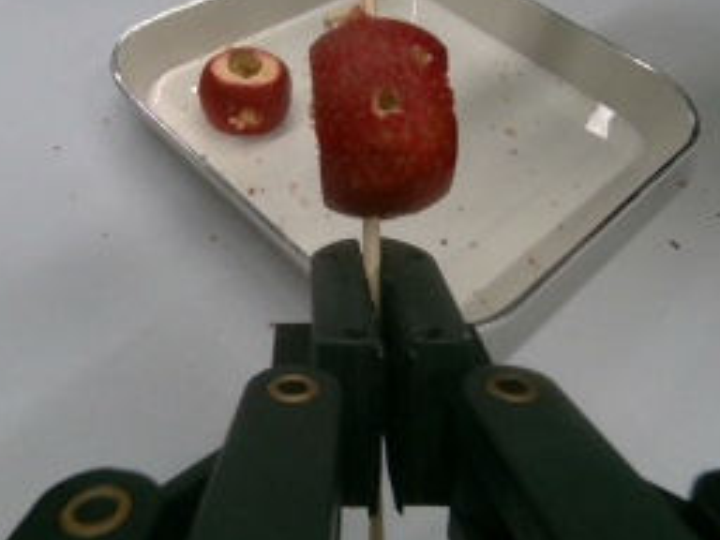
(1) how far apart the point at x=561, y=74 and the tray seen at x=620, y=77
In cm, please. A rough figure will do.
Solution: 2 cm
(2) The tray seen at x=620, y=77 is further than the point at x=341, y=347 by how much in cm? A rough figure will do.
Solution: 15 cm
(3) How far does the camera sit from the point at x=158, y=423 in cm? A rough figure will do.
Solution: 14 cm
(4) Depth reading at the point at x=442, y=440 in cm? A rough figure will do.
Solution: 7 cm
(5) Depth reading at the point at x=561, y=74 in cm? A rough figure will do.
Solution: 23 cm
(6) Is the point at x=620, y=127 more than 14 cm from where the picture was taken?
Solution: yes
